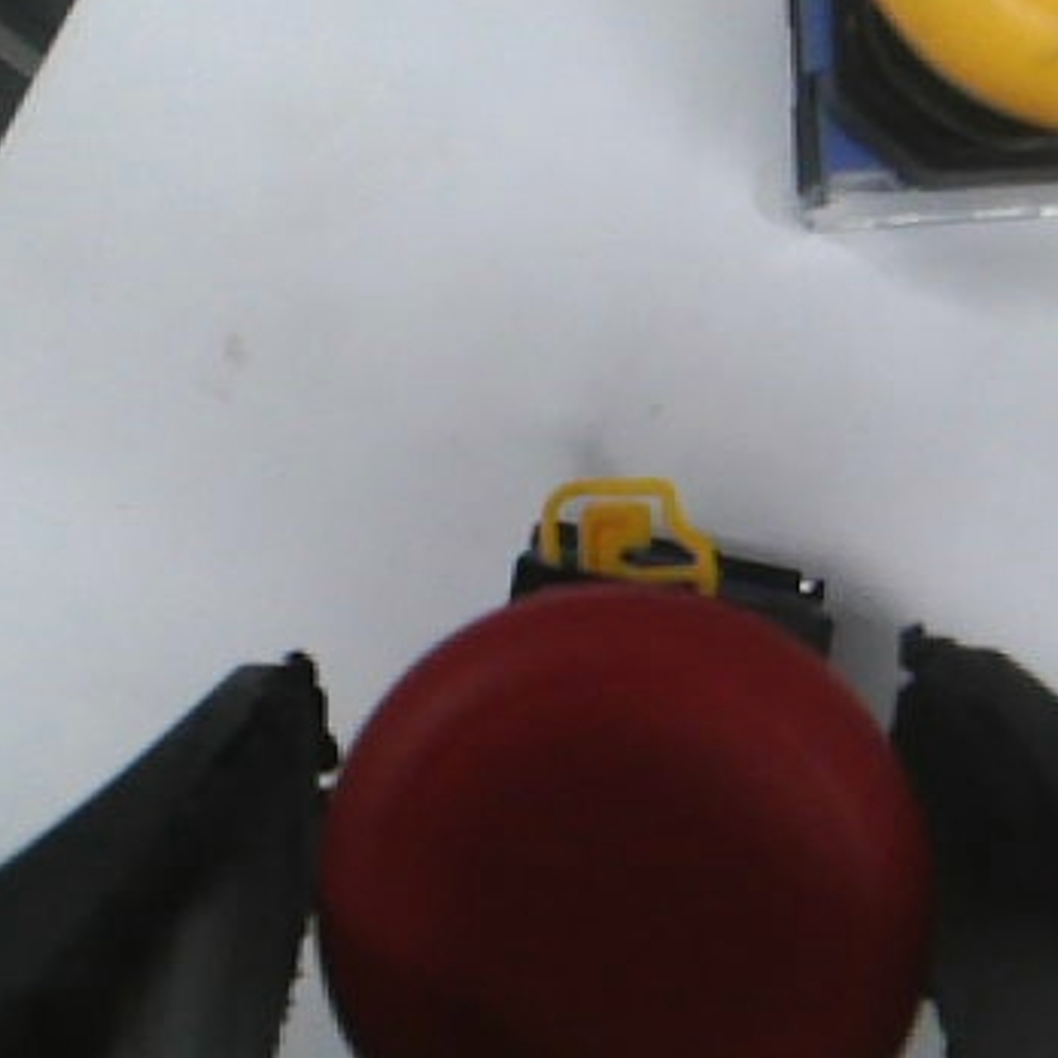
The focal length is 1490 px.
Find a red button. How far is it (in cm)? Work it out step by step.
Location: (624, 834)
Edge pixels: (328, 843), (926, 930)
Apparent size = sqrt((926 - 328)^2 + (930 - 843)^2) = 604 px
True size ≈ 3.7 cm
Distance from the camera = focal length * true size / apparent size = 1490 * 3.7 / 604 = 9.1 cm
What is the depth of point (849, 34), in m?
0.130
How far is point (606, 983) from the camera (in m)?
0.090
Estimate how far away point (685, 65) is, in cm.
16.8
